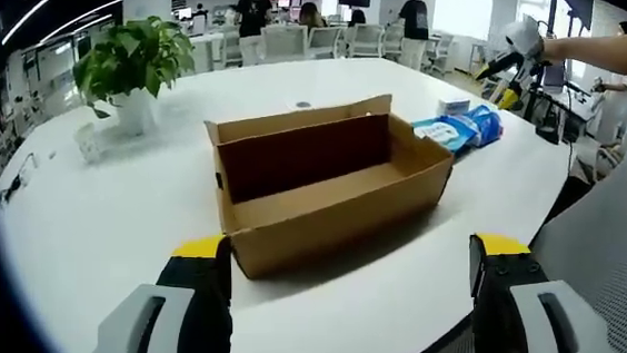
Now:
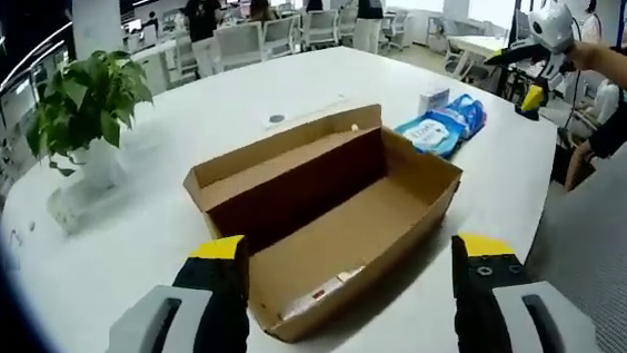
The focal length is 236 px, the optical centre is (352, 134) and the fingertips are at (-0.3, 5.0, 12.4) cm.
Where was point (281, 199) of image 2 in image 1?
[285, 154]
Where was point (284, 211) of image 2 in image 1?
[285, 166]
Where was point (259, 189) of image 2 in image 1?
[269, 139]
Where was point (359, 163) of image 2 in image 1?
[364, 143]
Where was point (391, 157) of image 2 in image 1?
[395, 143]
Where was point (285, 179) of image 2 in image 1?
[293, 137]
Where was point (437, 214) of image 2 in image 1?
[428, 193]
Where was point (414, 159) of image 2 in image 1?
[411, 144]
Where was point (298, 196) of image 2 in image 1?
[301, 156]
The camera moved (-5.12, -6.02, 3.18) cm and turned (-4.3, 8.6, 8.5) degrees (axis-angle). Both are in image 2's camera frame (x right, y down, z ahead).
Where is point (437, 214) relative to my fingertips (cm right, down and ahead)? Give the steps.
Match in image 1: (428, 193)
Lens distortion: too large to triangulate
Depth by eye ≈ 27.7 cm
Right of the camera ≈ 11.0 cm
Down from the camera ≈ 10.3 cm
From the fingertips = (right, down, depth) − fingertips = (11.0, 10.3, 27.7) − (-0.3, 5.0, 12.4) = (11.3, 5.3, 15.3) cm
Would closing now pinch that exact spot? no
